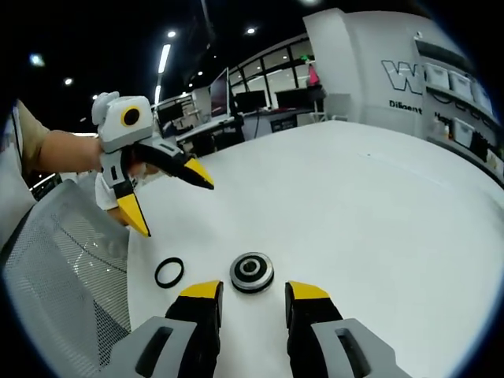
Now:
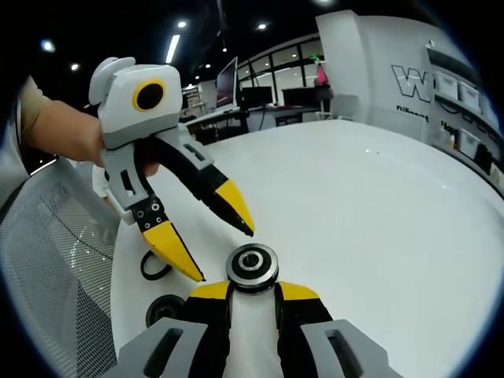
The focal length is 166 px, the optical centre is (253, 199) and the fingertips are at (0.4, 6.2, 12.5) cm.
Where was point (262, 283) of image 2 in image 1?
[260, 284]
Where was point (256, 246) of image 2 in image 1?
[254, 254]
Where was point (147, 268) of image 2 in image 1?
[161, 277]
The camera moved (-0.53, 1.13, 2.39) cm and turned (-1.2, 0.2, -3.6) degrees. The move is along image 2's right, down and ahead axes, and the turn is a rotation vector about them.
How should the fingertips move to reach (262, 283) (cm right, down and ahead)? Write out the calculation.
Same point in image 1: (260, 284)
Lens distortion: small
Without the rotation = (260, 284) rotated by (1.2, -0.2, 3.6) degrees = (254, 280)
Disparity in x = 254 − 262 = -8 px, too small to triangulate
Depth ≈ 11.1 cm
Right of the camera ≈ 0.6 cm
Down from the camera ≈ 6.1 cm
From the fingertips = (right, down, depth) − fingertips = (0.6, 6.1, 11.1) − (0.4, 6.2, 12.5) = (0.2, -0.1, -1.4) cm
Would closing now pinch that exact spot? yes
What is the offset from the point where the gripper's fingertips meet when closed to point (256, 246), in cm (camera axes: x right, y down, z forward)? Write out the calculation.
Same point in image 1: (254, 254)
Lens distortion: small
Without the rotation = (254, 254) rotated by (1.2, -0.2, 3.6) degrees = (250, 250)
Disparity in x = 250 − 256 = -6 px, too small to triangulate
Depth ≈ 13.7 cm
Right of the camera = (x − centre x) × depth ÷ focal length = (256 − 253) × 13.7 ÷ 166 = 0.2 cm
Down from the camera = (y − centre y) × depth ÷ focal length = (246 − 199) × 13.7 ÷ 166 = 3.9 cm
From the fingertips = (right, down, depth) − fingertips = (0.2, 3.9, 13.7) − (0.4, 6.2, 12.5) = (-0.2, -2.3, 1.2) cm
Would closing now pinch that exact spot? no
